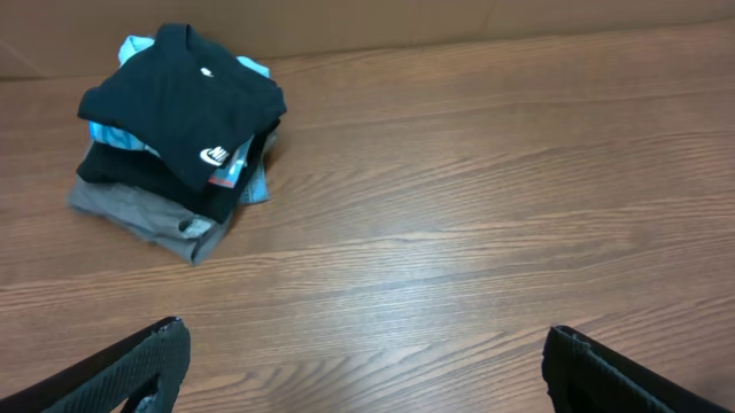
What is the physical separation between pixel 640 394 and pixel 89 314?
25.02 inches

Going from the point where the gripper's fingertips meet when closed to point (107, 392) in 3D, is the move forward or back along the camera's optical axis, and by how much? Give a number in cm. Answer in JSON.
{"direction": "back", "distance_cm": 2.8}

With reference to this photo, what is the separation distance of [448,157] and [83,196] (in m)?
0.548

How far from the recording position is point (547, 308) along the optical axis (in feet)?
1.786

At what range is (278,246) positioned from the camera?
0.561 m

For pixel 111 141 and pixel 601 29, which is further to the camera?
pixel 601 29

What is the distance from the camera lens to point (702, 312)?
553 millimetres

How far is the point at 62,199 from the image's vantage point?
1.884 ft

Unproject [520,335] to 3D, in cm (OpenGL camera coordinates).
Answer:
(21.6, -18.3, -52.9)

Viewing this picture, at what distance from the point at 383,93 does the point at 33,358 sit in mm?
648

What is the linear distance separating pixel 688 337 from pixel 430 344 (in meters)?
0.380

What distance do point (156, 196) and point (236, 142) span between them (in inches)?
6.07

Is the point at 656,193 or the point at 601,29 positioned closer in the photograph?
the point at 656,193

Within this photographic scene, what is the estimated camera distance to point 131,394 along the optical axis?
74mm

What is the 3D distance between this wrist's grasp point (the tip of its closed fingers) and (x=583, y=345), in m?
0.050

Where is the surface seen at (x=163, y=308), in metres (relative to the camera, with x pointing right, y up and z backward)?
(-0.288, -0.141, -0.520)

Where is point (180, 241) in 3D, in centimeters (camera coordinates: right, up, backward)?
(-26.2, -4.8, -51.6)

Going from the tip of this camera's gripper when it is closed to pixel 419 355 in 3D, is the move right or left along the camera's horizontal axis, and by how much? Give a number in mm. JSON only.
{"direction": "right", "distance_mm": 71}

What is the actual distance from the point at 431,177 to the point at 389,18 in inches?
11.58

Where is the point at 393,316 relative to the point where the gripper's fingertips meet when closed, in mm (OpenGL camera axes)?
(35, -121, -436)

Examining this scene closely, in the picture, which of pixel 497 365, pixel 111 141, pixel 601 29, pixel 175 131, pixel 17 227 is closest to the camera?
pixel 175 131

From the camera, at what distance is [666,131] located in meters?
0.676

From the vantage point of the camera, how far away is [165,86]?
16.61 inches

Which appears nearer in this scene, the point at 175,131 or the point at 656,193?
the point at 175,131

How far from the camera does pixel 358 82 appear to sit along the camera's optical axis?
2.251 ft

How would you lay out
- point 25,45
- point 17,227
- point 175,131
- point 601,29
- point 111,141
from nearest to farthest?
point 175,131, point 111,141, point 17,227, point 25,45, point 601,29

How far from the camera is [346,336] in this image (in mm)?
517
